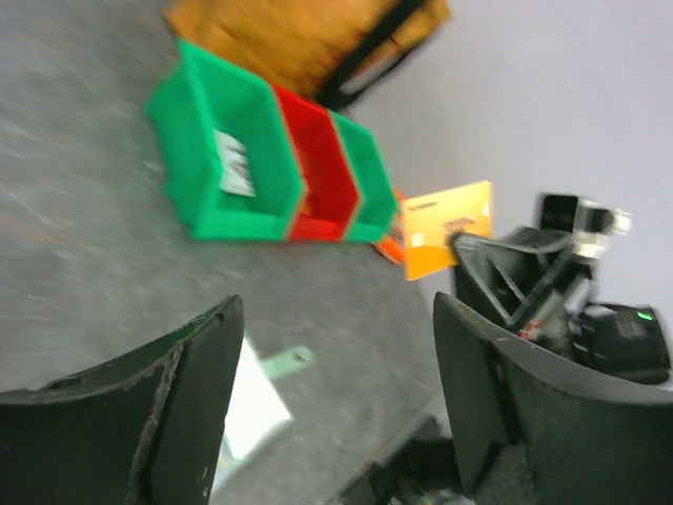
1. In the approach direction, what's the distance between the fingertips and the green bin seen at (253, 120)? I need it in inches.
approx. 13.6 in
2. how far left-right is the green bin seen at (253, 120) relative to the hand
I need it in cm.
10.0 cm to the left
